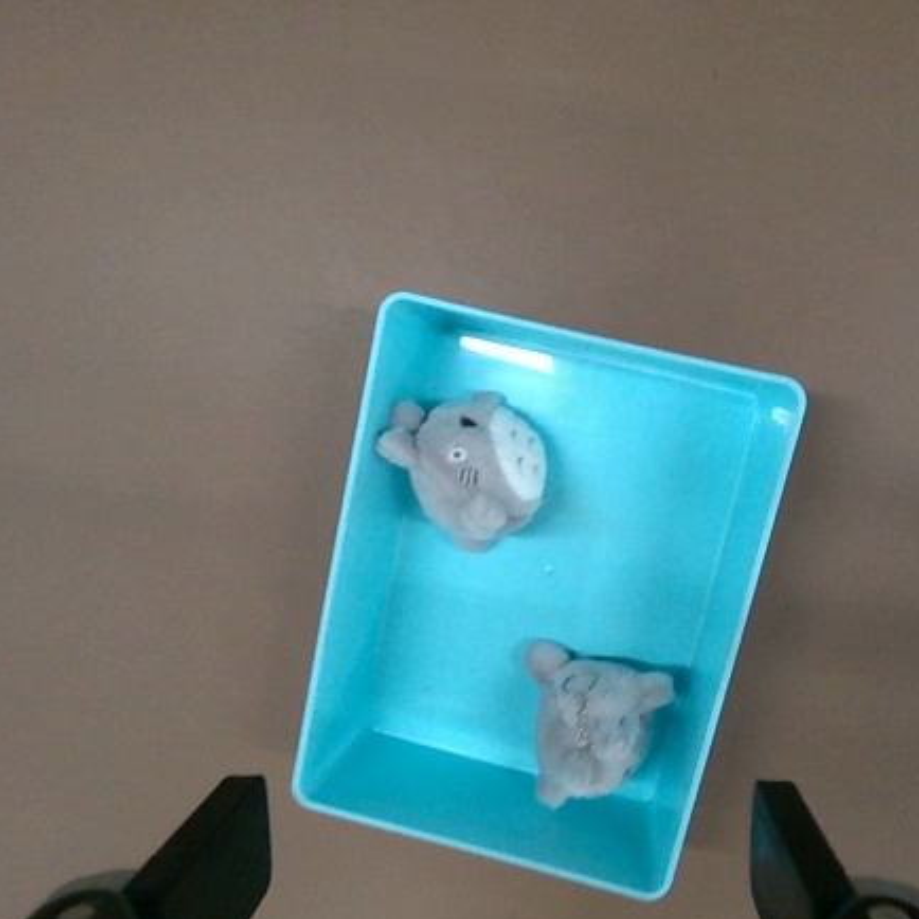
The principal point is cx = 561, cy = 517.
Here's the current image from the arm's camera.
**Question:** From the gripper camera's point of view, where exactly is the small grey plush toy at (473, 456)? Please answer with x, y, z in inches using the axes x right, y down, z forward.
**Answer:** (-2.1, -1.4, 19.3)

